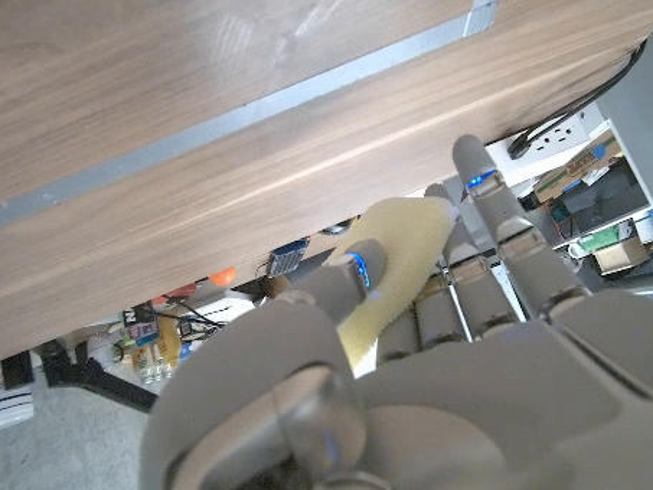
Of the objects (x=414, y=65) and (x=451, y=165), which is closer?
(x=414, y=65)

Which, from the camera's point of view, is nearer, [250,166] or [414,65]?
[414,65]

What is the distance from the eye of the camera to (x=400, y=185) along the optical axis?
423 mm

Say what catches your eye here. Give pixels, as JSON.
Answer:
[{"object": "sponge", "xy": [395, 265]}]

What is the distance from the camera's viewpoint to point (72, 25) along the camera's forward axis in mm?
154

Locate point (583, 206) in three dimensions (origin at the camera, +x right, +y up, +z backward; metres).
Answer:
(1.196, 0.166, -1.351)

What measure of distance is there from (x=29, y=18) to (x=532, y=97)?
1.276ft

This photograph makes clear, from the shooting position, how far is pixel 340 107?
9.84 inches

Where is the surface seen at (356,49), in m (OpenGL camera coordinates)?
(0.020, 0.112, -0.205)

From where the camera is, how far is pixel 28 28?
0.15m

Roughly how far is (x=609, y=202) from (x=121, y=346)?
204.9 cm

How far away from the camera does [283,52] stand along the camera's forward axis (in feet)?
0.63

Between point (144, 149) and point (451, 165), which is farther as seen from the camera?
point (451, 165)

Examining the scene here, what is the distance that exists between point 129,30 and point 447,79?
213 mm

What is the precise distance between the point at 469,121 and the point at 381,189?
129 millimetres

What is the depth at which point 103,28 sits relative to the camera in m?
0.16

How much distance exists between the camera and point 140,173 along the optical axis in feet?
0.82

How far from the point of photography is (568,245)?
1.57 meters
